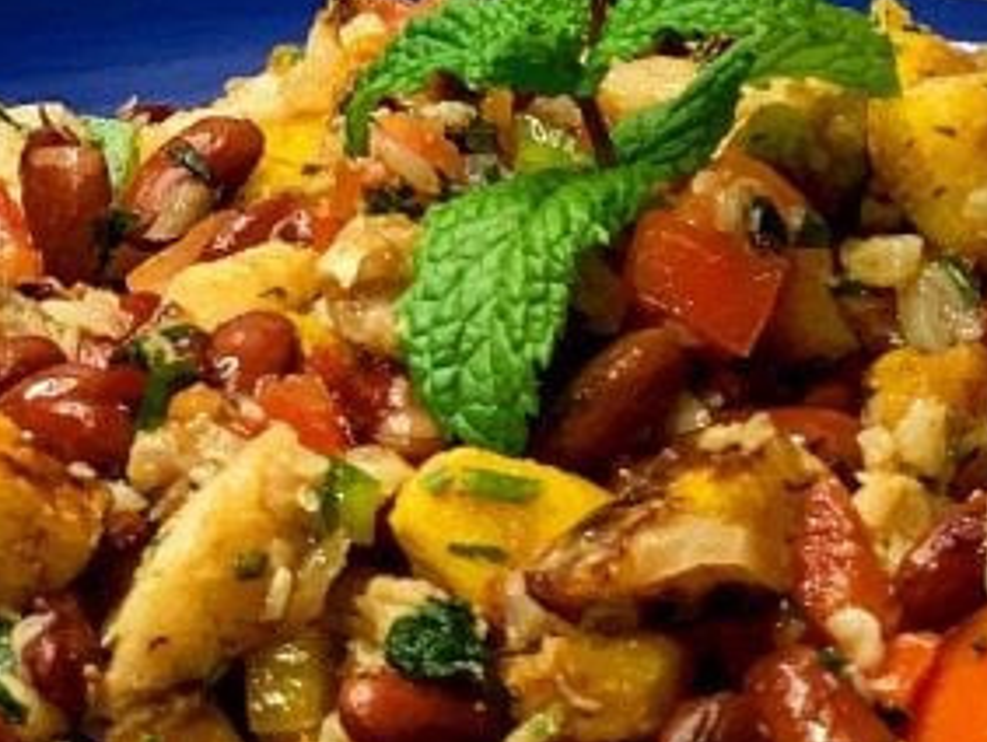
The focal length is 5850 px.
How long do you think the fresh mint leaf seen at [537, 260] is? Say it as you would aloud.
four centimetres
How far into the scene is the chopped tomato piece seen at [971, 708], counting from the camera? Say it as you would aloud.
forty-six centimetres
